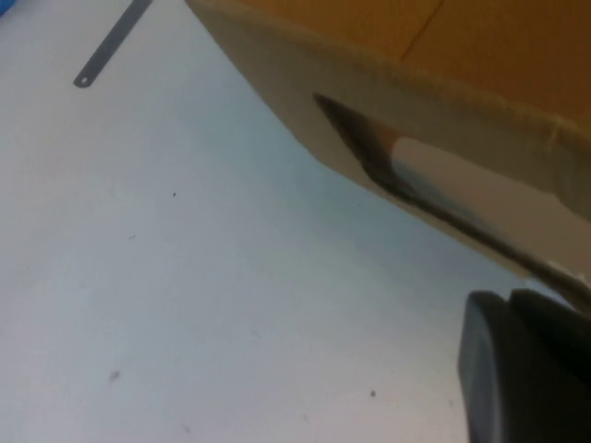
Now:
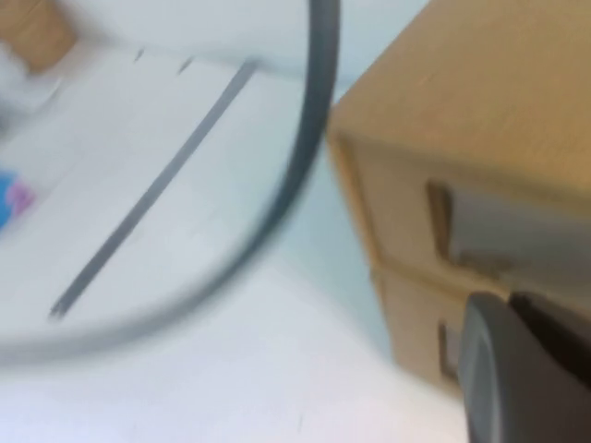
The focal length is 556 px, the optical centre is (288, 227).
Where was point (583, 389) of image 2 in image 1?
on the gripper
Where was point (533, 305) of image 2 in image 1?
on the gripper
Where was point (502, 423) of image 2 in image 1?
on the gripper
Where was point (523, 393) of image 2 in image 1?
on the gripper
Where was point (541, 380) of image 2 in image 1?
on the gripper
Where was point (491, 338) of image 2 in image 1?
on the gripper
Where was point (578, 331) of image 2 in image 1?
on the gripper
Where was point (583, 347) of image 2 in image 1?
on the gripper
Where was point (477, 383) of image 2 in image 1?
on the gripper
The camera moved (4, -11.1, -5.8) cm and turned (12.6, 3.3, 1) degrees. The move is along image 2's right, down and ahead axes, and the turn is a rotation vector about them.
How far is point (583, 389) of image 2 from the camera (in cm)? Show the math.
In image 1: it moves with the camera, so can't triangulate
Estimated depth ≈ 6.8 cm
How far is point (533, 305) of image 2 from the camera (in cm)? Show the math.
In image 1: it moves with the camera, so can't triangulate
Estimated depth ≈ 10.4 cm
